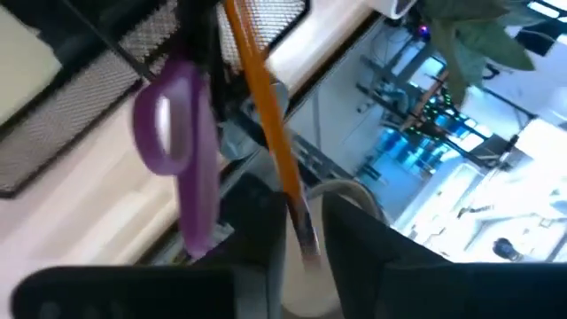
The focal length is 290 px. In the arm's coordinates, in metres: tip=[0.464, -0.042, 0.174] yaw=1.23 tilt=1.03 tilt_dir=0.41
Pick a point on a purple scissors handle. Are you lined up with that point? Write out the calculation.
Purple scissors handle: at (178, 162)
Where the gripper would land if lowered vertically: (72, 15)
Offset right in the picture ≈ -0.020 m (measured parallel to the ground, though from here the point appears right of the landing spot)
Offset up in the picture ≈ -0.003 m
Picture right, in the arm's axes = (cos(yaw), sin(yaw)) = (cos(1.23), sin(1.23)) = (0.334, 0.942)
Picture up, in the arm's axes = (-sin(yaw), cos(yaw)) = (-0.942, 0.334)
Move = offset right · picture right + offset up · picture up = -0.020 · (0.334, 0.942) + (-0.003) · (-0.942, 0.334) = (-0.004, -0.020) m
New position = tip + move = (0.464, -0.042) + (-0.004, -0.020) = (0.460, -0.062) m
Length of the move = √((-0.004)² + (-0.020)²) = 0.02040 m
Lined up (within 0.02 m)? 0.02040 ≥ 0.02, so no
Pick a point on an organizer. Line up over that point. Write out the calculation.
Organizer: at (91, 87)
Where the gripper would land if lowered vertically: (72, 15)
Offset right in the picture ≈ -0.016 m (measured parallel to the ground, though from here the point appears right of the landing spot)
Offset up in the picture ≈ -0.051 m
Picture right, in the arm's axes = (cos(yaw), sin(yaw)) = (cos(1.23), sin(1.23)) = (0.334, 0.942)
Picture up, in the arm's axes = (-sin(yaw), cos(yaw)) = (-0.942, 0.334)
Move = offset right · picture right + offset up · picture up = -0.016 · (0.334, 0.942) + (-0.051) · (-0.942, 0.334) = (0.043, -0.032) m
New position = tip + move = (0.464, -0.042) + (0.043, -0.032) = (0.507, -0.074) m
Length of the move = √(0.043² + (-0.032)²) = 0.054 m
Lined up already (within 0.02 m)? 0.054 ≥ 0.02, so no
